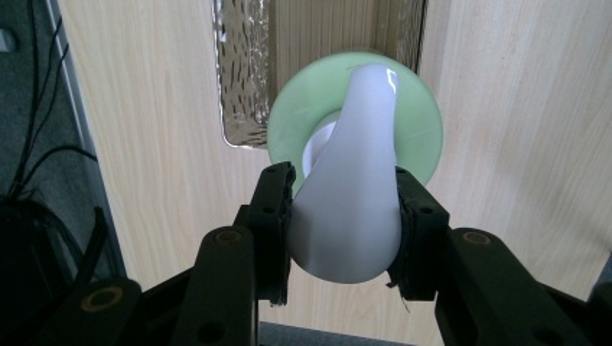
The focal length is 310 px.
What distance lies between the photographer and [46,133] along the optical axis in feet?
3.892

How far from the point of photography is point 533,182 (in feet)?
1.046

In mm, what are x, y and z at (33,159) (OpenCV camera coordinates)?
(-1091, -56, 1245)

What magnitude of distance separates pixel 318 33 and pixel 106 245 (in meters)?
1.419

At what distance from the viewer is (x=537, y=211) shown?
329 millimetres

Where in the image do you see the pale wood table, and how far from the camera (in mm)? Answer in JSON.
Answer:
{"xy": [159, 144], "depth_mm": 379}

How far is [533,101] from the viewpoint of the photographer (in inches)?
11.42

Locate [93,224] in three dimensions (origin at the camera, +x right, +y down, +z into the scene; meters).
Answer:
(-0.903, 0.216, 1.318)

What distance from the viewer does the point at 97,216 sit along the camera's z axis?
1274 millimetres

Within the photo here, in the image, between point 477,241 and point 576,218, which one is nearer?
point 477,241

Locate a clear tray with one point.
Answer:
[246,71]

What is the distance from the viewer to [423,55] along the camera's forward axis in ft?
0.957

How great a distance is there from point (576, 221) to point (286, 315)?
0.370 meters

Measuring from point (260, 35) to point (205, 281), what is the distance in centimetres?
29.4

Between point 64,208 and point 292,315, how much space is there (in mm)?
1329

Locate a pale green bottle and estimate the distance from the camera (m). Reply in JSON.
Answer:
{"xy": [422, 130], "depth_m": 0.164}

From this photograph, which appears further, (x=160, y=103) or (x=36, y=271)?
(x=36, y=271)

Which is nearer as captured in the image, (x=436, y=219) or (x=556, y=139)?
(x=436, y=219)

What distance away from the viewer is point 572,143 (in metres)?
0.298

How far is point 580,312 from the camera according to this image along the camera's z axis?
0.060 metres
